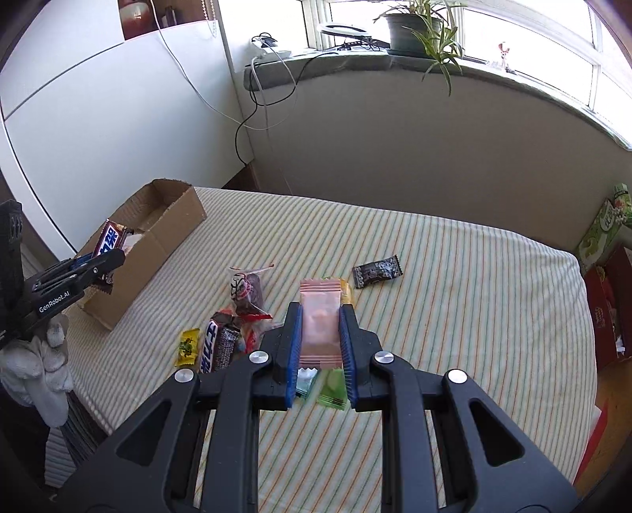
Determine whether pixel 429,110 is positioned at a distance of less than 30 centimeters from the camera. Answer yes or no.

No

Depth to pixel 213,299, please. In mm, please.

About 268 millimeters from the camera.

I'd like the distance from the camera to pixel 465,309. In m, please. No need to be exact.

Around 0.21 meters.

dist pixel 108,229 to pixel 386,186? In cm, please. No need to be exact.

Roughly 64 centimeters in a straight line.

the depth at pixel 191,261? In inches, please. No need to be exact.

That's 12 inches.

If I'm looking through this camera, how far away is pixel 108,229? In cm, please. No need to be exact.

18 centimeters, roughly.

